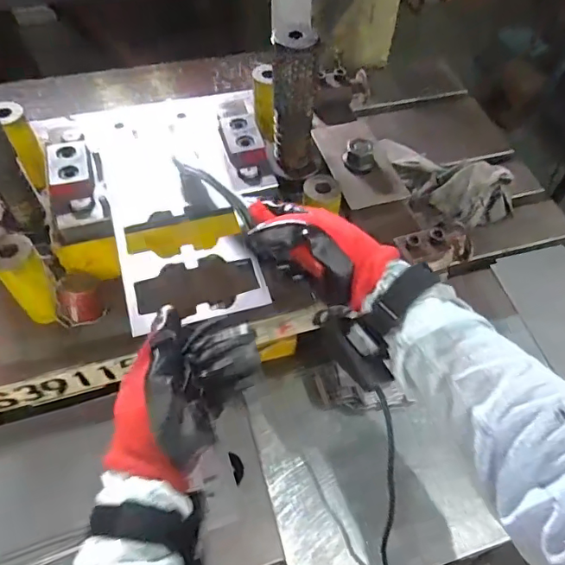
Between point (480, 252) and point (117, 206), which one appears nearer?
point (117, 206)

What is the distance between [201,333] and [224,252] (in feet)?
0.273

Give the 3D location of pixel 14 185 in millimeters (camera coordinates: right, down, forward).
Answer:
(-268, -97, 529)

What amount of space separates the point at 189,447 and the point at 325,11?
0.832 meters

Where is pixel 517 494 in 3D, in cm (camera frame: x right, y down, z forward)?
(15.9, 14.4, 32.7)

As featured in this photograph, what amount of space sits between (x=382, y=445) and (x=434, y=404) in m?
0.230

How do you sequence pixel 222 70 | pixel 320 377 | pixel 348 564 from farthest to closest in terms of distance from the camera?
pixel 222 70
pixel 320 377
pixel 348 564

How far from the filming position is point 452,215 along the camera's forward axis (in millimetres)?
767

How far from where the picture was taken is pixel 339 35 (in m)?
1.028

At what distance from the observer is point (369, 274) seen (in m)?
0.404

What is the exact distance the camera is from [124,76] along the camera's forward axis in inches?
54.16

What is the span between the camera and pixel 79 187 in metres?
0.529

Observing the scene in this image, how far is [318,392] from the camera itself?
626mm

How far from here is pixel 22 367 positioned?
535 mm

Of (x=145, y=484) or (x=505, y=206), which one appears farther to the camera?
(x=505, y=206)

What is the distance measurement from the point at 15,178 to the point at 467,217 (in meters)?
0.608

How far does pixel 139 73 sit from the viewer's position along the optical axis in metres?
1.382

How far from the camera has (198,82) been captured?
4.455ft

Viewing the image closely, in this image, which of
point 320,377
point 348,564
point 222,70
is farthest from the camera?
point 222,70

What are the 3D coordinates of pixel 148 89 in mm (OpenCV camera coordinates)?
(-342, -493, 1347)

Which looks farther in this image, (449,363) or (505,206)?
(505,206)

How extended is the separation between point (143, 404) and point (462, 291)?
54.9cm

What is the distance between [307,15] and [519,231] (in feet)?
1.787
